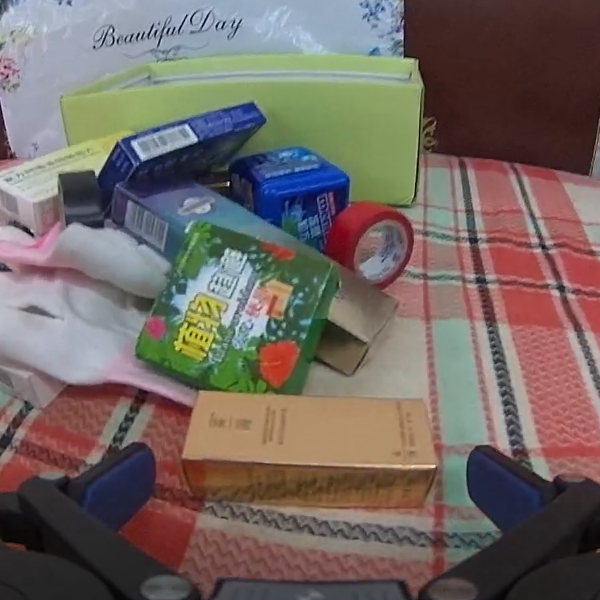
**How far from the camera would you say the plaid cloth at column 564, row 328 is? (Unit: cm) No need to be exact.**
Approximately 23 cm.

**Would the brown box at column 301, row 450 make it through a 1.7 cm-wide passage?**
No.

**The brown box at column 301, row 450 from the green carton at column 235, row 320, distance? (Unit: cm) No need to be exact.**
Approximately 6 cm.

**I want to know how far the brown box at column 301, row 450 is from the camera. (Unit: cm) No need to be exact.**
Approximately 15 cm.

